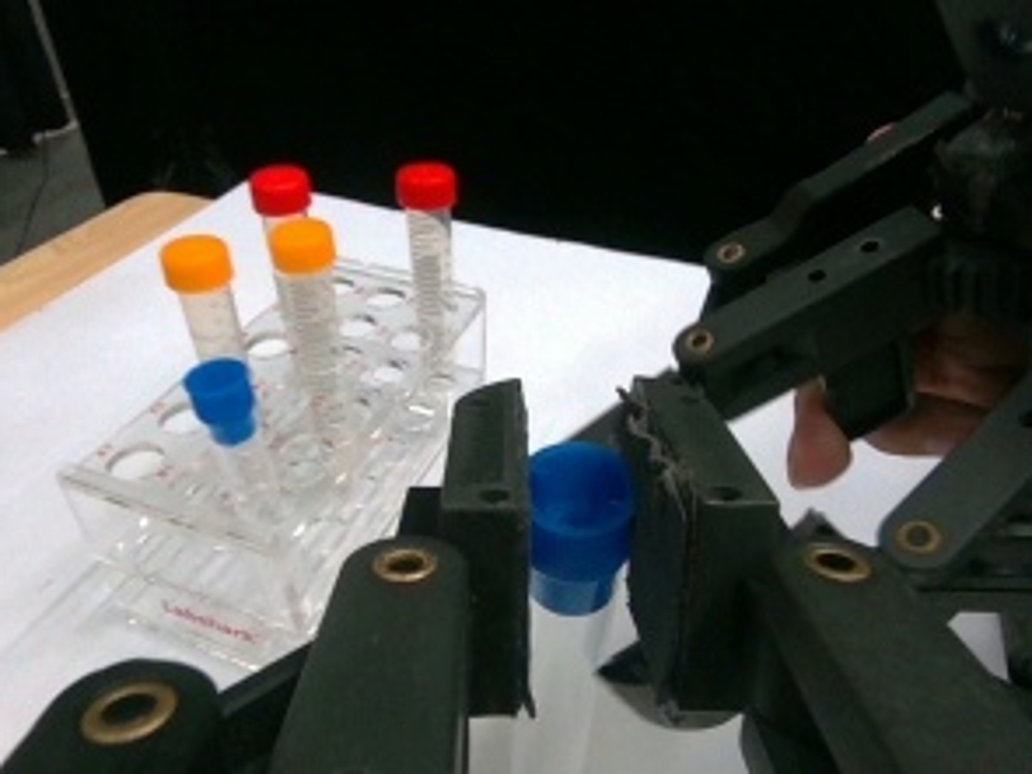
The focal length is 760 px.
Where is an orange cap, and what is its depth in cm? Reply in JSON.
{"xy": [190, 253], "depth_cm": 23.6}
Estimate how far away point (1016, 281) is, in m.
0.133
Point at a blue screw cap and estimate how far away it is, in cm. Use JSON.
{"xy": [218, 379], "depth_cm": 19.4}
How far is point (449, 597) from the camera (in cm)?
6.7
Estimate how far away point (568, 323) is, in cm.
43.1
